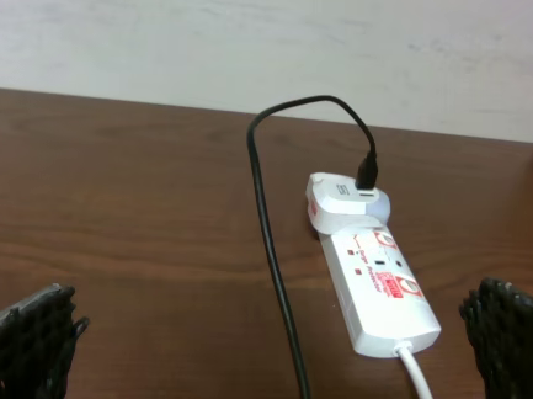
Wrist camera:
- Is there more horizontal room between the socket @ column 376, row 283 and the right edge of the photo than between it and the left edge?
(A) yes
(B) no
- B
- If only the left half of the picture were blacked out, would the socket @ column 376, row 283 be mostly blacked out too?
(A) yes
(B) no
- B
